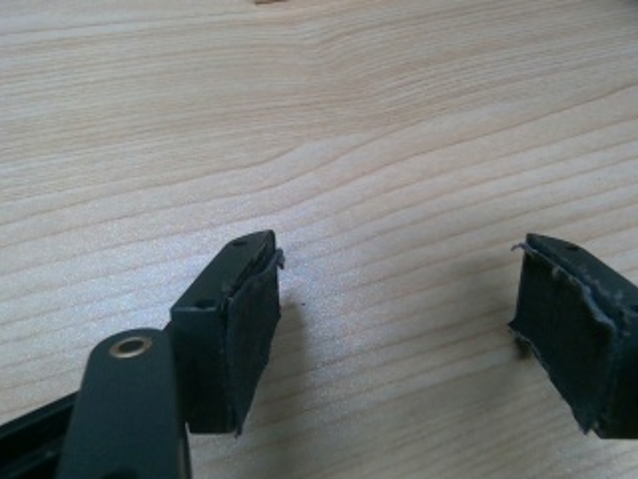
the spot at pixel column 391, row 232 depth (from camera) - 0.120m
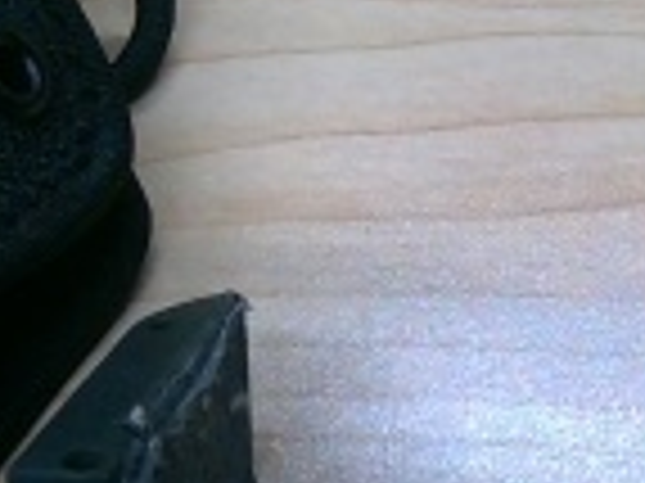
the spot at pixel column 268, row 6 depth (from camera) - 0.153m
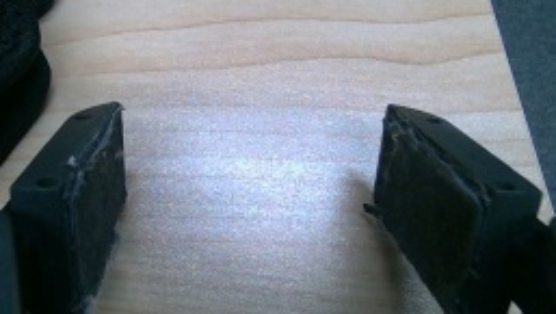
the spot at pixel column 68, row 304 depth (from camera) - 0.067m
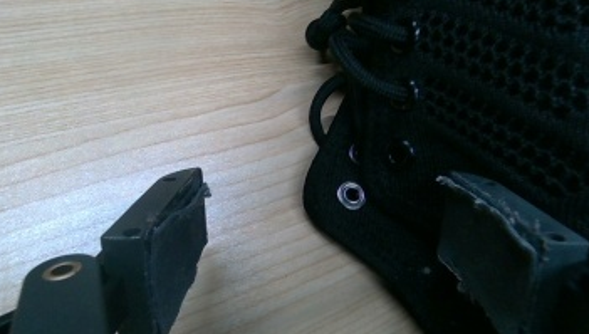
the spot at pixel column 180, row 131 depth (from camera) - 0.137m
